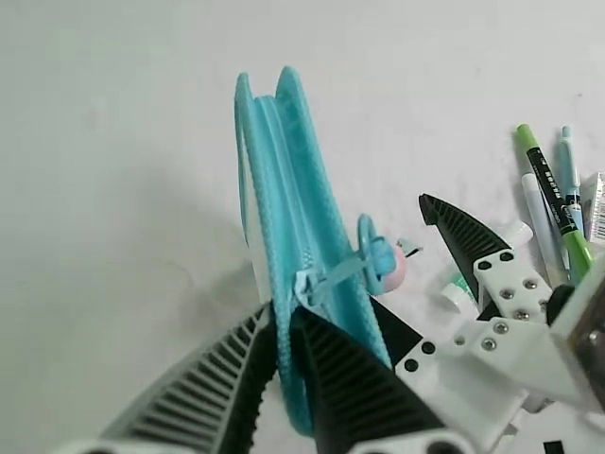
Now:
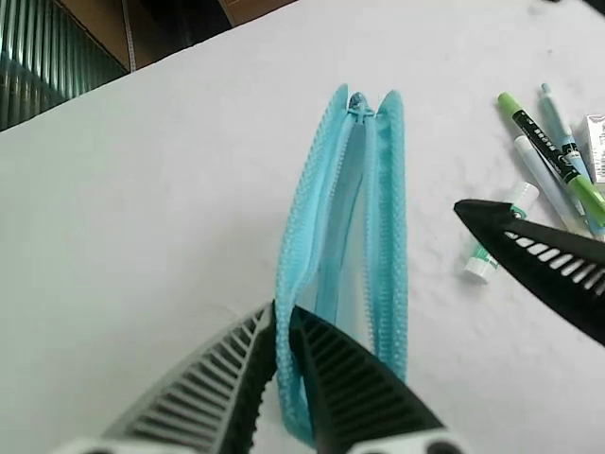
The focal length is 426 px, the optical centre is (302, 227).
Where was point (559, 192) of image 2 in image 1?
[551, 240]
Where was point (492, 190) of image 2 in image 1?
[489, 220]
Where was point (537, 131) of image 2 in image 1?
[547, 174]
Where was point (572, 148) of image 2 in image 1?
[575, 201]
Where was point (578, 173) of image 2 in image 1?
[575, 228]
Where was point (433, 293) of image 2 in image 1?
[404, 308]
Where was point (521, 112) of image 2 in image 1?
[537, 149]
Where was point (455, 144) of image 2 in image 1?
[464, 162]
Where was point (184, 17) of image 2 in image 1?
out of view
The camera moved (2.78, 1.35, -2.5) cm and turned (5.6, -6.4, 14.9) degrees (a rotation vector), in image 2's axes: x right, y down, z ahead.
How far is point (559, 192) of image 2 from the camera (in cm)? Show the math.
In image 1: (551, 240)
Lens distortion: small
Corrected for the turn = (551, 240) rotated by (-5.6, 6.4, -14.9) degrees = (619, 208)
Shift in x = 619 - 559 = 60 px
Pixels from centre = 619 - 302 = 317 px
Depth = (focal length × move right - pixels from centre × move ahead) / shift = (426 × 2.78 - 317 × (-2.5)) / 60 = (1184.28 - (-792.5)) / 60 = 1976.78 / 60 = 32.9 cm
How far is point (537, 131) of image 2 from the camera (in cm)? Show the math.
In image 1: (547, 174)
Lens distortion: small
Corrected for the turn = (547, 174) rotated by (-5.6, 6.4, -14.9) degrees = (592, 142)
Shift in x = 592 - 537 = 55 px
Pixels from centre = 592 - 302 = 290 px
Depth = (focal length × move right - pixels from centre × move ahead) / shift = (426 × 2.78 - 290 × (-2.5)) / 55 = (1184.28 - (-725)) / 55 = 1909.28 / 55 = 34.7 cm
